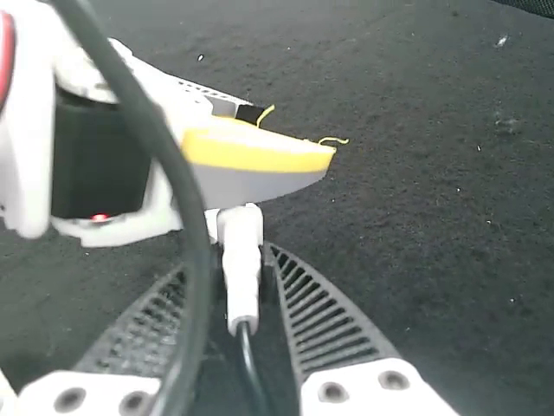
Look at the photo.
the white two-prong plug at pixel (241, 282) range from camera = 11 cm
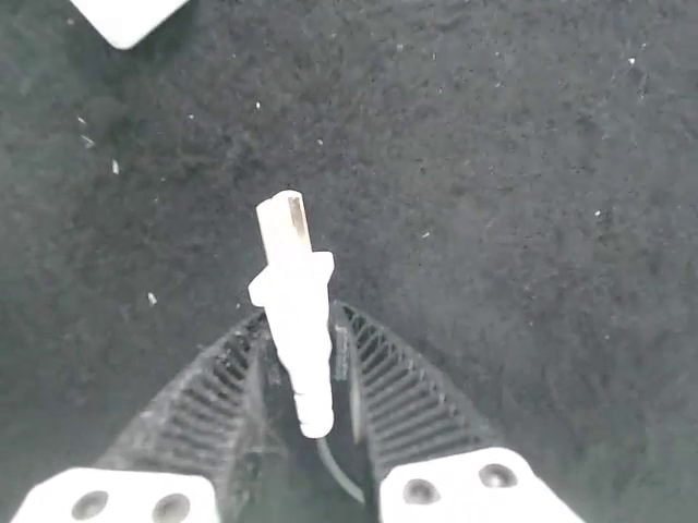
the white plug at pixel (291, 267) range from camera = 11 cm
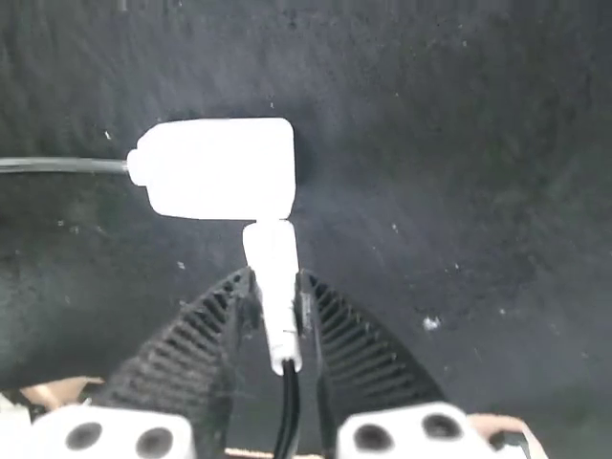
the white plug at pixel (271, 251) range from camera = 13 cm
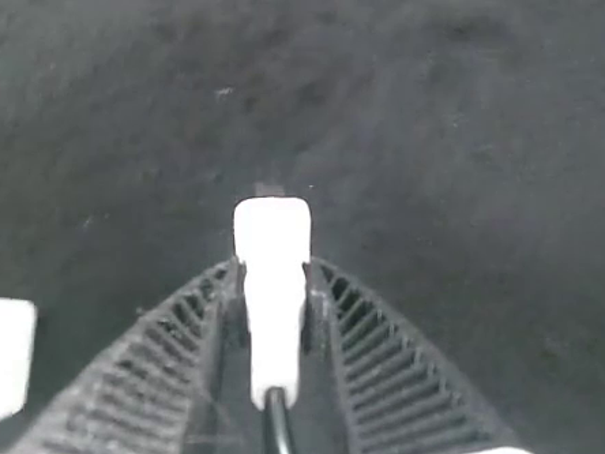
the white plug at pixel (271, 248) range from camera = 13 cm
